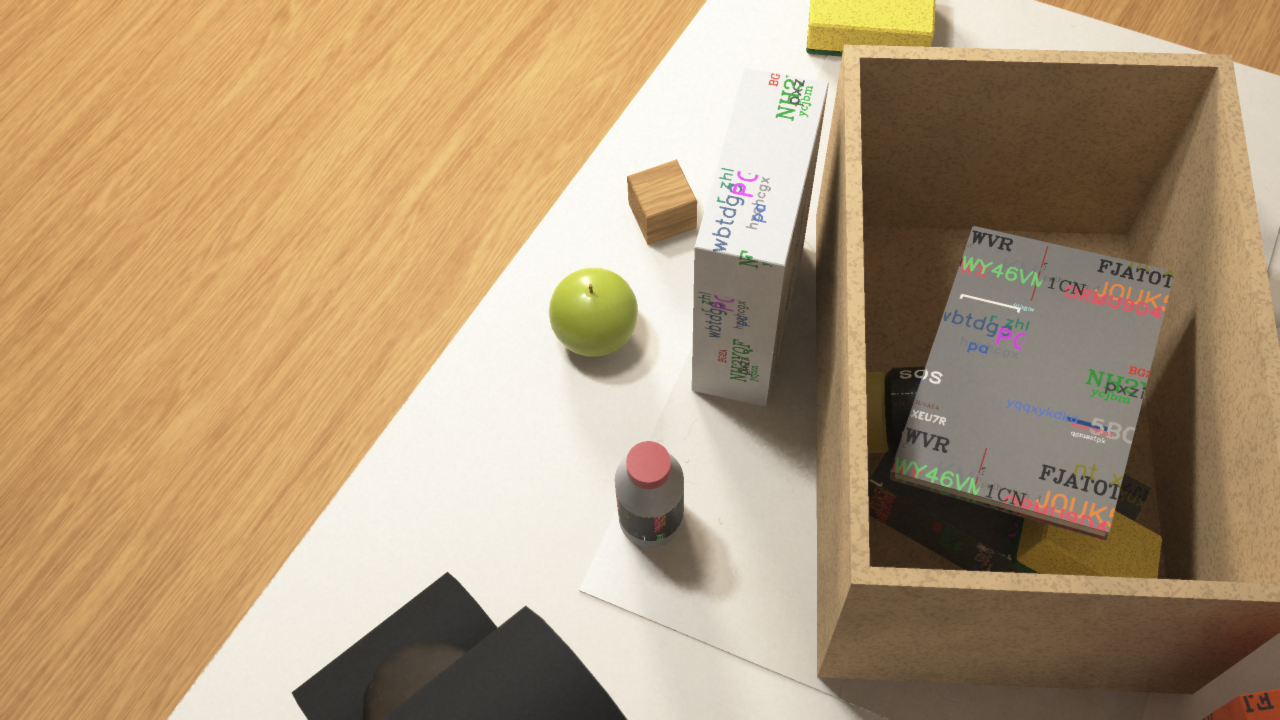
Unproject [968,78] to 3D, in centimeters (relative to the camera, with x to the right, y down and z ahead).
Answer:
(22.6, -19.4, 98.2)

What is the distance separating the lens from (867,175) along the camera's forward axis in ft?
3.593

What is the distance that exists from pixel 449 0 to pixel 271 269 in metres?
0.513

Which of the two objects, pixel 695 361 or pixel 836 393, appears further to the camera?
pixel 695 361

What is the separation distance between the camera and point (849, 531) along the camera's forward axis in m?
0.826

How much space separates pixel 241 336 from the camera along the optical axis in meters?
1.915

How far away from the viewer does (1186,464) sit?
0.992 meters

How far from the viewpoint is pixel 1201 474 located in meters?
0.961

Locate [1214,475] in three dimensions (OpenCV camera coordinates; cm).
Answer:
(37.7, 7.6, 93.7)

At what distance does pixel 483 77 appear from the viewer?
2094 millimetres

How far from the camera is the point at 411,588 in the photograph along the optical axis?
3.417ft

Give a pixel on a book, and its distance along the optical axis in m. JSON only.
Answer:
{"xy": [1035, 381], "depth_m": 0.931}

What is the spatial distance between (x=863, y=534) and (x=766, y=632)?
0.224 meters

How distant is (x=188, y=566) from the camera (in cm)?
177.4

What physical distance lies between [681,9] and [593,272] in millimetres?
1154

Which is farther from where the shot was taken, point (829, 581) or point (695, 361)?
point (695, 361)

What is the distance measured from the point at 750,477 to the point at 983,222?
0.941 ft

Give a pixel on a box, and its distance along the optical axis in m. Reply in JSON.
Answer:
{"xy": [754, 234], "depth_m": 0.911}

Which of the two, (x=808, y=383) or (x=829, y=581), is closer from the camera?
(x=829, y=581)
